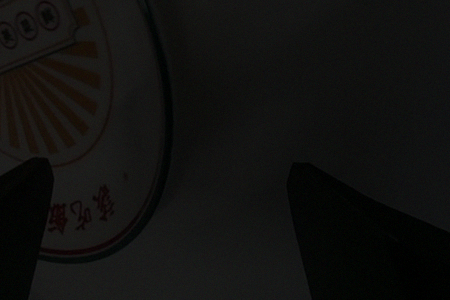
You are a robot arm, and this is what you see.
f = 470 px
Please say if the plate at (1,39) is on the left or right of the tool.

From what I can see, left.

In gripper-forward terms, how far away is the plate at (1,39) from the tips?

7.8 centimeters more.

